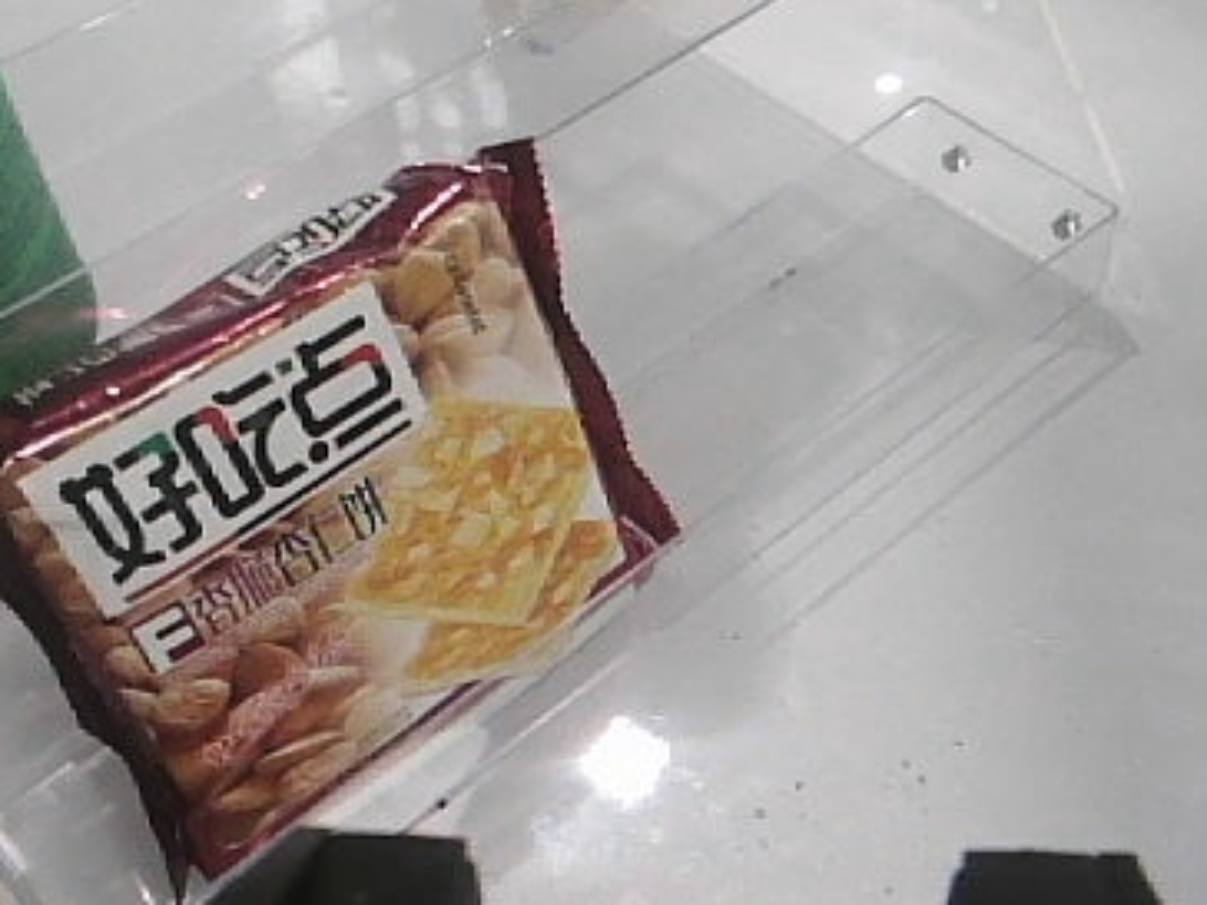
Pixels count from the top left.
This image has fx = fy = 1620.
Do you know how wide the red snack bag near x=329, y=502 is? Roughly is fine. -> approximately 14cm
